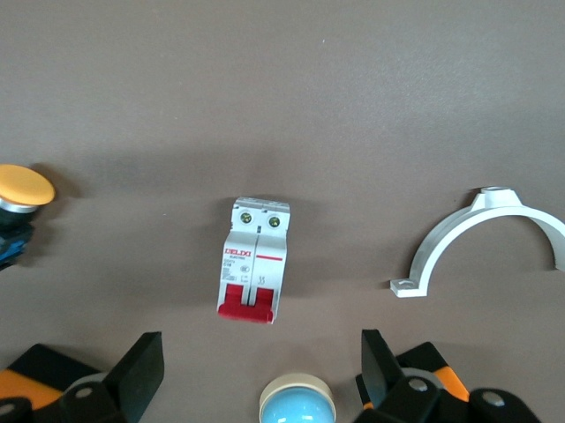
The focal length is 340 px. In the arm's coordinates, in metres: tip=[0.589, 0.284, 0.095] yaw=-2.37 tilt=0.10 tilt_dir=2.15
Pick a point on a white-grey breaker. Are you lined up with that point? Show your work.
White-grey breaker: at (254, 259)
Going straight down, the gripper lands at: (266, 301)
Offset right in the picture: about -0.006 m
Offset up in the picture: about 0.025 m
Picture right, in the arm's axes = (cos(yaw), sin(yaw)) = (cos(-2.37), sin(-2.37)) = (-0.717, -0.697)
Picture up, in the arm's axes = (-sin(yaw), cos(yaw)) = (0.697, -0.717)
Move = offset right * picture right + offset up * picture up = -0.006 * (-0.717, -0.697) + 0.025 * (0.697, -0.717) = (0.022, -0.014) m
New position = tip + move = (0.589, 0.284) + (0.022, -0.014) = (0.611, 0.270) m
Length of the move = sqrt(0.022^2 + (-0.014)^2) = 0.026 m
Lined up (within 0.02 m)? 0.026 >= 0.02, so no
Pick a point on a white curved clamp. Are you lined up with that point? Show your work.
White curved clamp: at (497, 203)
Going straight down, the gripper lands at: (266, 301)
Offset right in the picture: about 0.161 m
Offset up in the picture: about 0.047 m
Picture right, in the arm's axes = (cos(yaw), sin(yaw)) = (cos(-2.37), sin(-2.37)) = (-0.717, -0.697)
Picture up, in the arm's axes = (-sin(yaw), cos(yaw)) = (0.697, -0.717)
Move = offset right * picture right + offset up * picture up = 0.161 * (-0.717, -0.697) + 0.047 * (0.697, -0.717) = (-0.083, -0.146) m
New position = tip + move = (0.589, 0.284) + (-0.083, -0.146) = (0.506, 0.138) m
Length of the move = sqrt((-0.083)^2 + (-0.146)^2) = 0.168 m
Lined up (within 0.02 m)? 0.168 >= 0.02, so no
